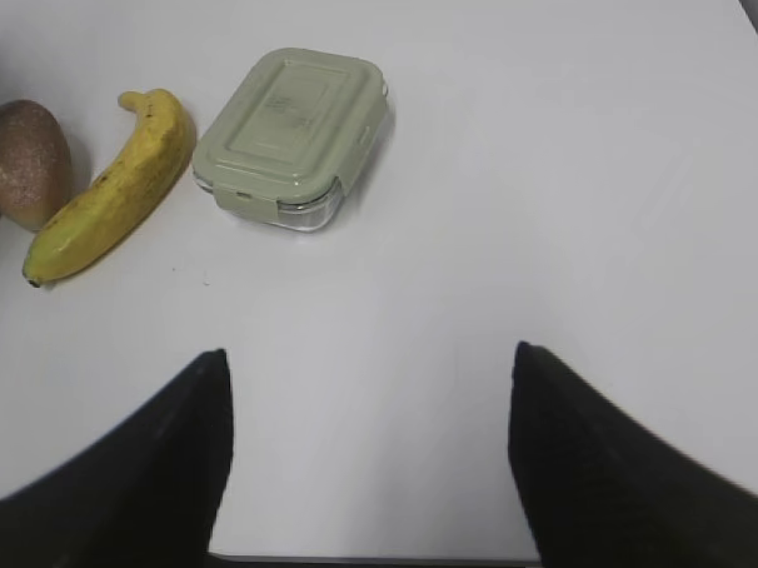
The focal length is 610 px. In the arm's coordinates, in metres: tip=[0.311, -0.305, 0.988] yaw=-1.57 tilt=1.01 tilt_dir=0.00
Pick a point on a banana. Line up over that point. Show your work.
Banana: at (95, 220)
Spot straight below the gripper: (358, 559)
Gap right in the picture ≈ -0.165 m
Gap up in the picture ≈ 0.193 m
Picture right, in the arm's axes = (cos(yaw), sin(yaw)) = (cos(-1.57), sin(-1.57)) = (0.001, -1.000)
Picture up, in the arm's axes = (-sin(yaw), cos(yaw)) = (1.000, 0.001)
Move = gap right * picture right + gap up * picture up = -0.165 * (0.001, -1.000) + 0.193 * (1.000, 0.001) = (0.193, 0.165) m
Goal = tip + move = (0.311, -0.305) + (0.193, 0.165) = (0.504, -0.140) m
Distance to move = sqrt(0.193^2 + 0.165^2) = 0.254 m
Already lined up (within 0.02 m)? 0.254 >= 0.02, so no
